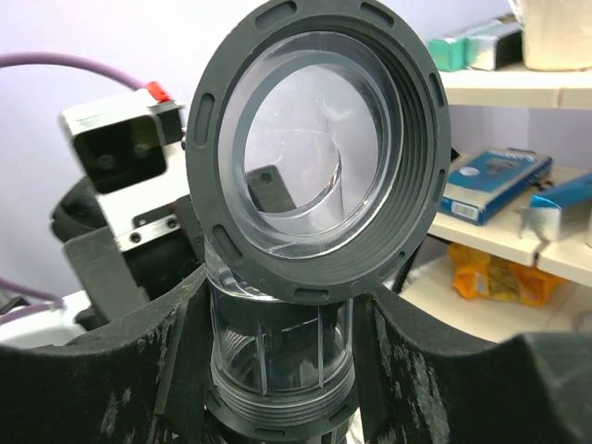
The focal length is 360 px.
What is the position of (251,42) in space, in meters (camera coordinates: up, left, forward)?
(0.039, 0.010, 0.077)

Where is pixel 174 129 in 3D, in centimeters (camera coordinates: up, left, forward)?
(4.9, 6.5, 18.9)

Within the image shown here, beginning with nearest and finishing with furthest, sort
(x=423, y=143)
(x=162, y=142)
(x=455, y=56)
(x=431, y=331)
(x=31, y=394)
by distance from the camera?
(x=31, y=394), (x=431, y=331), (x=423, y=143), (x=162, y=142), (x=455, y=56)

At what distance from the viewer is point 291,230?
0.328 feet

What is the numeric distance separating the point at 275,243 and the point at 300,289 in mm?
14

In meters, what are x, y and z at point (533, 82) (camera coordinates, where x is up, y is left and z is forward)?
(0.145, -0.242, 0.369)

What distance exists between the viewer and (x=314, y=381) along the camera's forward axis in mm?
118

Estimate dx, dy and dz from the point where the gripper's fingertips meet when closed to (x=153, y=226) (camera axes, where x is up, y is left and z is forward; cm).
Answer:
(1.9, 6.8, 3.5)

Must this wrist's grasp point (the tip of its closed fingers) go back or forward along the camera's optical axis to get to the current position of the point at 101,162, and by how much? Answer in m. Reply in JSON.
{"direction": "forward", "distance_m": 0.022}

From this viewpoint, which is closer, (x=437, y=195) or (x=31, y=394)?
(x=31, y=394)

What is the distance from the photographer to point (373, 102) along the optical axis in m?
0.101

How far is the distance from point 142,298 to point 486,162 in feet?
1.992

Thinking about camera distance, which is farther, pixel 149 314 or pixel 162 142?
pixel 162 142

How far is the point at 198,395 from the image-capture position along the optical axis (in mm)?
113

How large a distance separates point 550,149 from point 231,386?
85.8 centimetres

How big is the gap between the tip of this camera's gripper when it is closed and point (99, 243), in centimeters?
9.0

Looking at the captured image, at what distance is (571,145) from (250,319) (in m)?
0.833

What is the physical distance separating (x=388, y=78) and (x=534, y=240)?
0.464 m

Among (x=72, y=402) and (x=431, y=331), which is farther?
(x=431, y=331)

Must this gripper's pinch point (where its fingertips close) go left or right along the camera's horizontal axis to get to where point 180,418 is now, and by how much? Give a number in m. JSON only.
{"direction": "left", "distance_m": 0.025}

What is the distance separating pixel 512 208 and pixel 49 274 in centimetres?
72.8

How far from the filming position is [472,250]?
0.667 metres

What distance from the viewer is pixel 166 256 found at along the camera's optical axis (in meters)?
0.191

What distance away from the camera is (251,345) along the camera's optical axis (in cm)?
11.2

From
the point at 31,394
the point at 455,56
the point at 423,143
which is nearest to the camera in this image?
the point at 31,394

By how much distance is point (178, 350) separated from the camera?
0.307 ft

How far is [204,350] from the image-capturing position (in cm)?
12.0
